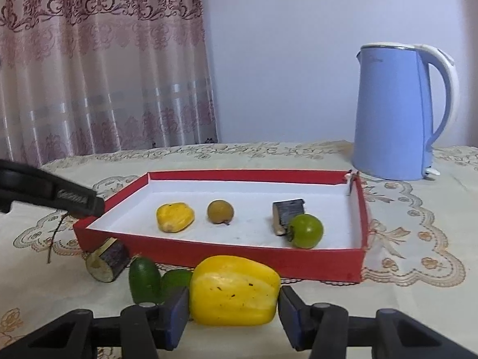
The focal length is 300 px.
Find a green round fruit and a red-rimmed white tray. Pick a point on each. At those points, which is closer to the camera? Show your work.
Green round fruit: pixel (304, 228), depth ~ 28.8 cm
Red-rimmed white tray: pixel (332, 195), depth ~ 40.2 cm
Comparison: 28.8 < 40.2
Closer: green round fruit
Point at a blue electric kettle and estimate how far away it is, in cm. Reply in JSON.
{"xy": [395, 136], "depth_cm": 43.5}
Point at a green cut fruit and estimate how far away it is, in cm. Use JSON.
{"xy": [144, 272], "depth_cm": 24.2}
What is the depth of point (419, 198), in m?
0.385
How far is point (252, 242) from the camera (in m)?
0.324
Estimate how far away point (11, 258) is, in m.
0.328
